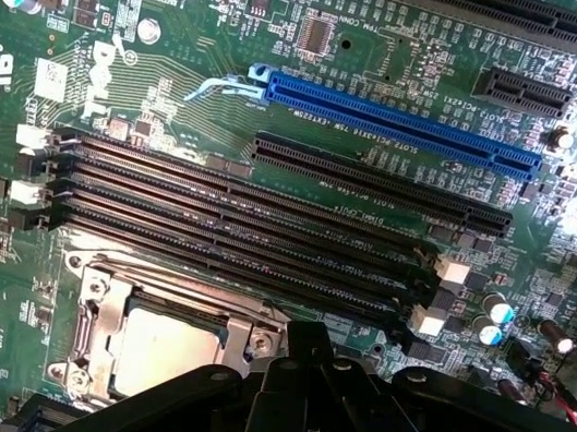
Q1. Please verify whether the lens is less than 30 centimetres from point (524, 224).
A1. yes

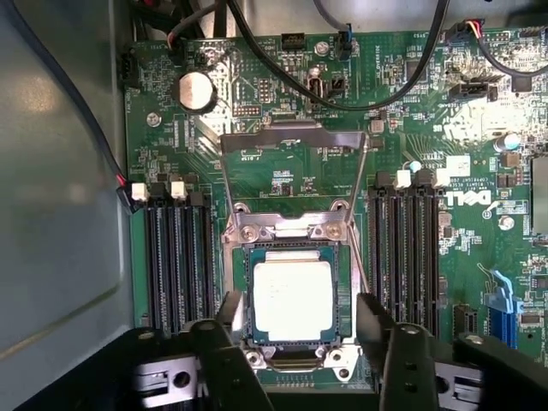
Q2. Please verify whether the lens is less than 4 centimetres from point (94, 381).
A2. no

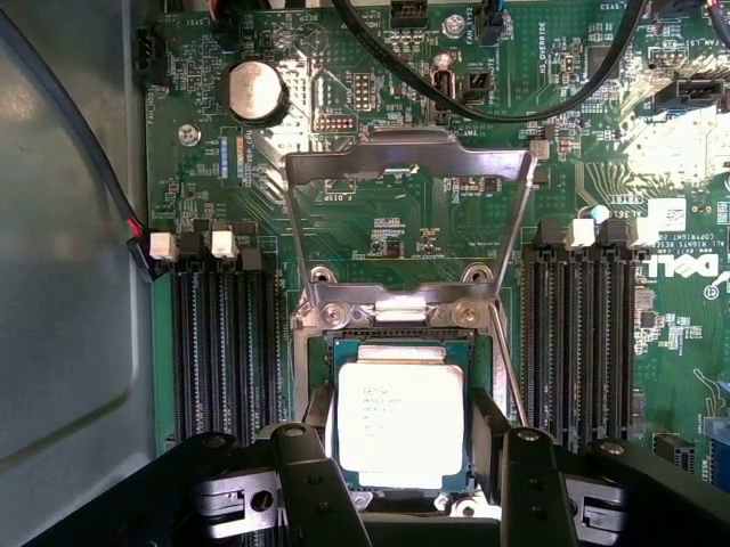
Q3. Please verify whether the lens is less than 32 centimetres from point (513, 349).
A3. yes

